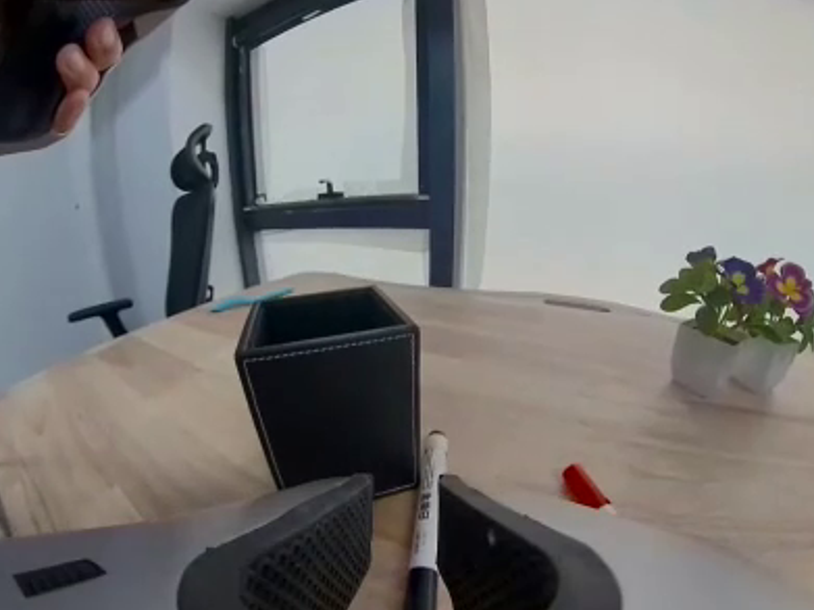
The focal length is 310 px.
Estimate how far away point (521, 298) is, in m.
0.571
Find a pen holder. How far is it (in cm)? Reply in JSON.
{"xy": [329, 363], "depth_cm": 14.1}
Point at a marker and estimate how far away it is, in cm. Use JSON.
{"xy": [421, 579], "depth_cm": 12.4}
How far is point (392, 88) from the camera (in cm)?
85.7
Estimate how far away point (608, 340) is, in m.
0.389
